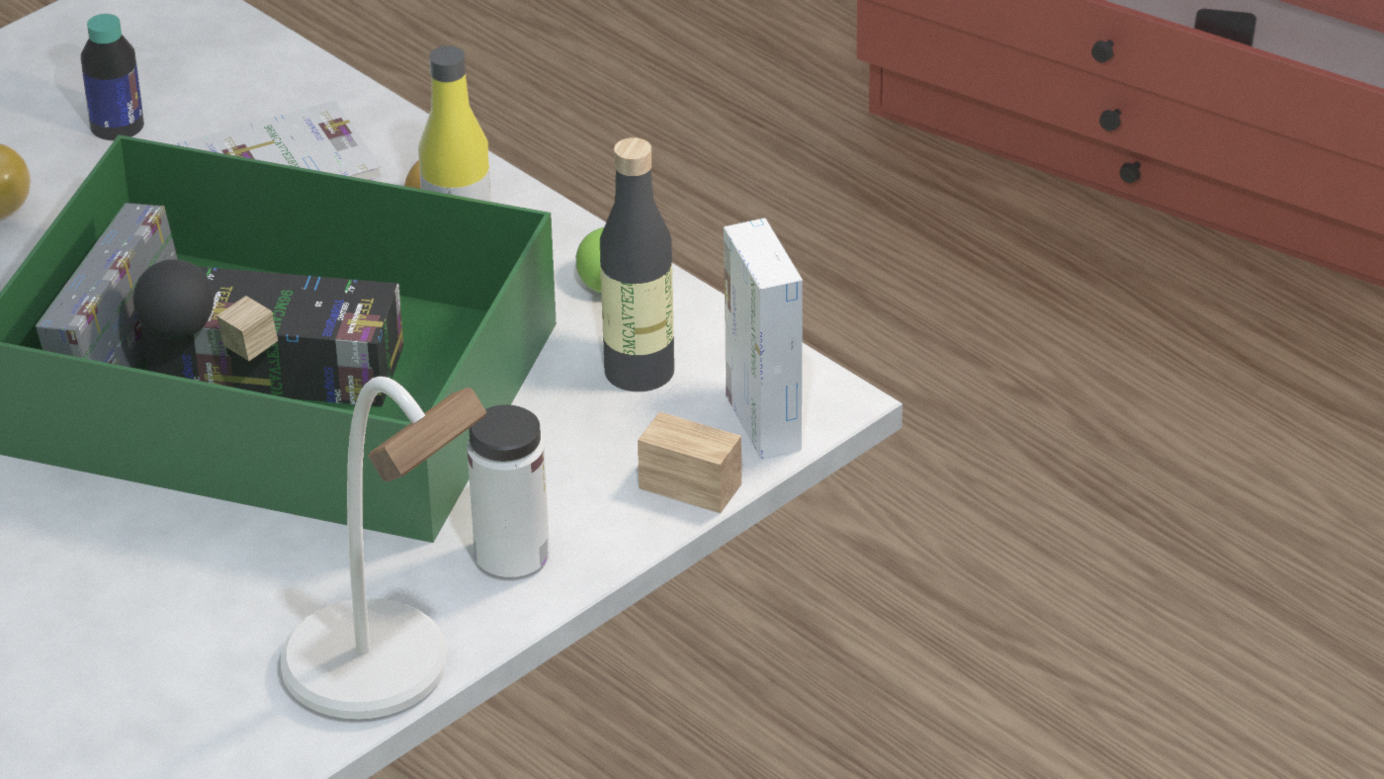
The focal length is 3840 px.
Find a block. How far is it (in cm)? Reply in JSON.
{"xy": [247, 328], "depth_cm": 315.9}
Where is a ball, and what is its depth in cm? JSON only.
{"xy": [173, 299], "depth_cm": 315.4}
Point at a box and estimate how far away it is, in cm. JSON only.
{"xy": [310, 332], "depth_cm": 320.2}
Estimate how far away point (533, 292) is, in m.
3.24
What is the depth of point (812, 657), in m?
4.33
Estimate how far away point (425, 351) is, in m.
3.29
